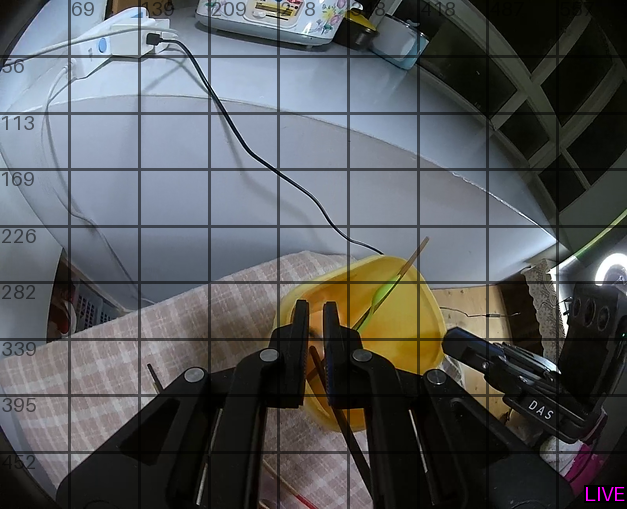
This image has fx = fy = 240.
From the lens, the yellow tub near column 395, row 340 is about 212 mm away.
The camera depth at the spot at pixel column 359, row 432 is 232 mm.
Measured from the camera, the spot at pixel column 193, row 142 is 186 mm away.
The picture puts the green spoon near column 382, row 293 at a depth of 209 mm.
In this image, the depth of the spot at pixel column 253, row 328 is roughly 259 mm.
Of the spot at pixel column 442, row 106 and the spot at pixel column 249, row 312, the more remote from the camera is the spot at pixel column 442, row 106.
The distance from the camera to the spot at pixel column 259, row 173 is 236 mm.
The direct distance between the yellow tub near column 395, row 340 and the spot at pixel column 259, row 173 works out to 216 mm.
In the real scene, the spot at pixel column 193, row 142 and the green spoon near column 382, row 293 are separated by 220 mm, point to point.
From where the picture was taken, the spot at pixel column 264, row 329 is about 264 mm away.
